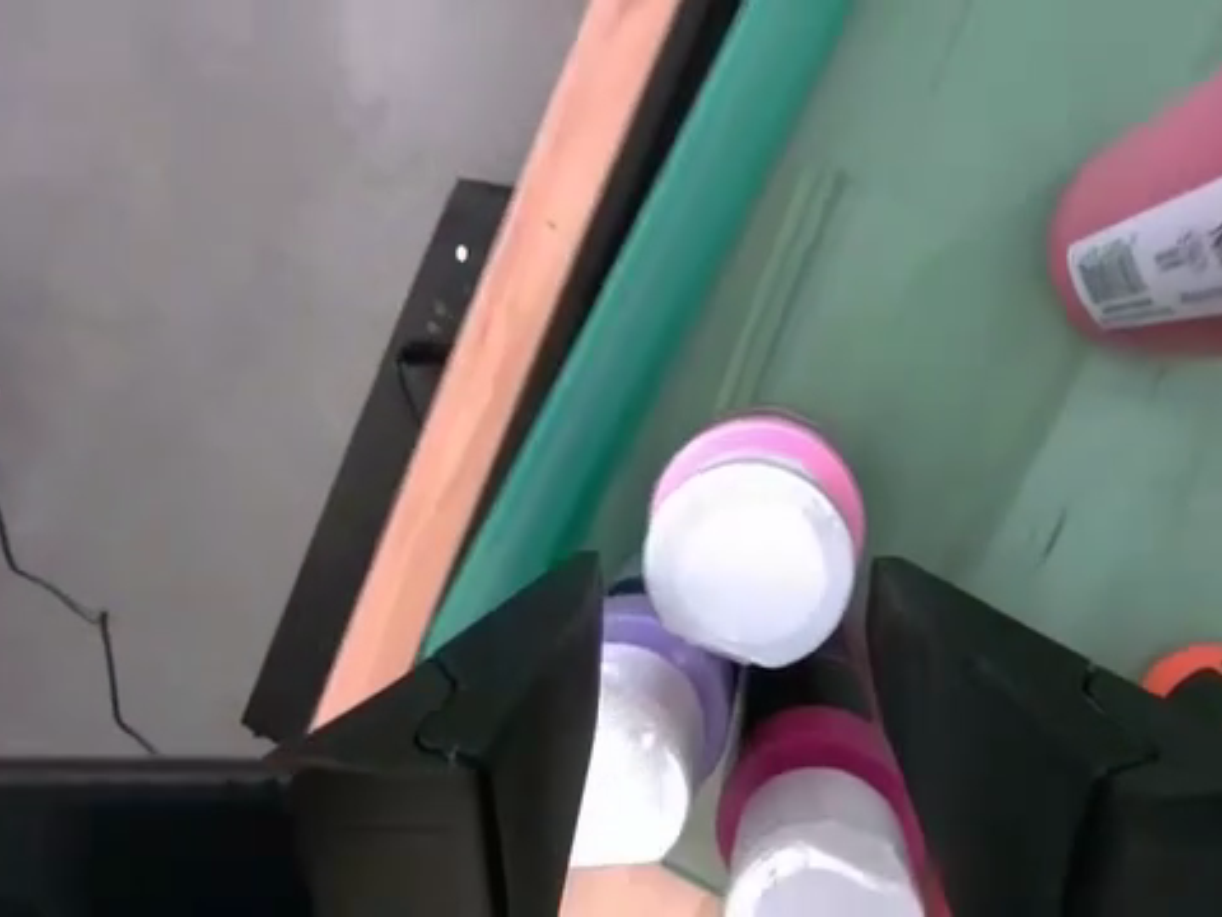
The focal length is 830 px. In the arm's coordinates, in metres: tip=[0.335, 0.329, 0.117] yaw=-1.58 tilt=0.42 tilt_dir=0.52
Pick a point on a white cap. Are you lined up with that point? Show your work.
White cap: pixel (749, 538)
Going straight down, the gripper lands at: (741, 609)
Error right in the image ~ 0.003 m
Error up in the image ~ 0.010 m
Image right, in the arm's axes = (cos(yaw), sin(yaw)) = (cos(-1.58), sin(-1.58)) = (-0.009, -1.000)
Image up, in the arm's axes = (-sin(yaw), cos(yaw)) = (1.000, -0.009)
Move = error right * image right + error up * image up = 0.003 * (-0.009, -1.000) + 0.010 * (1.000, -0.009) = (0.010, -0.003) m
New position = tip + move = (0.335, 0.329) + (0.010, -0.003) = (0.345, 0.326) m
Length of the move = sqrt(0.010**2 + (-0.003)**2) = 0.010 m
Lined up (within 0.02 m)? 0.010 < 0.02, so yes
